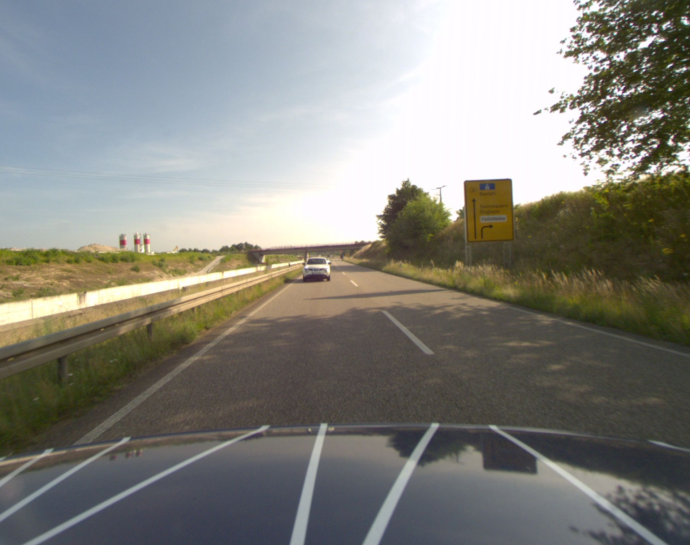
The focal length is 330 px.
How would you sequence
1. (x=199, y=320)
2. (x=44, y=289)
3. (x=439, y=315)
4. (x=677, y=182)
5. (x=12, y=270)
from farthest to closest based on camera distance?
(x=12, y=270) → (x=44, y=289) → (x=677, y=182) → (x=439, y=315) → (x=199, y=320)

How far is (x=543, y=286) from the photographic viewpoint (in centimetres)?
1178

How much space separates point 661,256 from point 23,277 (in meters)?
66.5

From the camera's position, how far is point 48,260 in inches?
2126

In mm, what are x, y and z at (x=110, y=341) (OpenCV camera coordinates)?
(-3418, 994, 4596)

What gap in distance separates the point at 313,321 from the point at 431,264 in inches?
898

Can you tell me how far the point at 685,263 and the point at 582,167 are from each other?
5.90 metres

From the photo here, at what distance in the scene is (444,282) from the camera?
16.6m

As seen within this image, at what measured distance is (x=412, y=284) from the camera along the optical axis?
730 inches

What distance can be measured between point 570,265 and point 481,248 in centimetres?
926

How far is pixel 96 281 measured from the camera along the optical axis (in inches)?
2202

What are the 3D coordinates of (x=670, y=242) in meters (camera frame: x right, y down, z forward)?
(10.36, -0.97, 11.21)

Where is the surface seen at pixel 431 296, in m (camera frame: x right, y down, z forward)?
(3.32, 0.93, 13.15)

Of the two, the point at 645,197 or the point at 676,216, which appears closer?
the point at 676,216

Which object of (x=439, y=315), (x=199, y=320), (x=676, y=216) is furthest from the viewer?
(x=676, y=216)

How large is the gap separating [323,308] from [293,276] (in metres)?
15.3

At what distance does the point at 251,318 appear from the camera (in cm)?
916

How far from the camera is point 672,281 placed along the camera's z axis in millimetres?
9767

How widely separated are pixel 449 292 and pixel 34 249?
69398 mm

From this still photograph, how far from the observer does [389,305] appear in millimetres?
11103

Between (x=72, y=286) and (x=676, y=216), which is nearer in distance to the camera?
(x=676, y=216)

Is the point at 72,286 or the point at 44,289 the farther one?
the point at 72,286

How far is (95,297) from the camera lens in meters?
41.7
